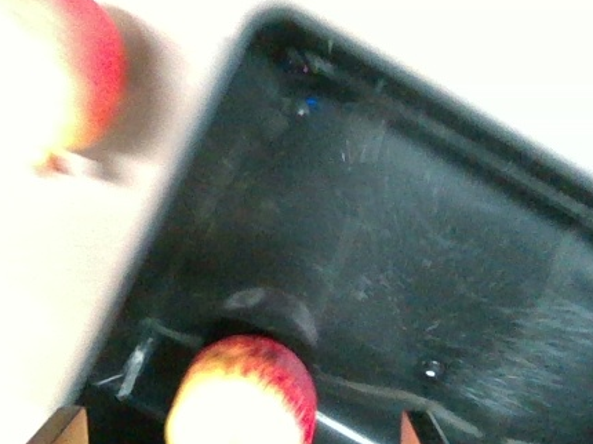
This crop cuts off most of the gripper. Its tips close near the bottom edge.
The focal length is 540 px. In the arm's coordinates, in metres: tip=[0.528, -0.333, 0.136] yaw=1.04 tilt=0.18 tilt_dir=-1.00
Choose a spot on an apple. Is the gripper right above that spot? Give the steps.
Apple: pixel (242, 418)
Going straight down, the gripper lands at: (278, 289)
Offset right in the image ≈ -0.012 m
Offset up in the image ≈ -0.041 m
Image right, in the arm's axes = (cos(yaw), sin(yaw)) = (cos(1.04), sin(1.04)) = (0.506, 0.862)
Image up, in the arm's axes = (-sin(yaw), cos(yaw)) = (-0.862, 0.506)
Move = offset right × image right + offset up × image up = -0.012 × (0.506, 0.862) + (-0.041) × (-0.862, 0.506) = (0.029, -0.031) m
Target = tip + move = (0.528, -0.333) + (0.029, -0.031) = (0.557, -0.364) m
Length of the move = √(0.029² + (-0.031)²) = 0.042 m
Lined up (within 0.02 m)? 0.042 ≥ 0.02, so no
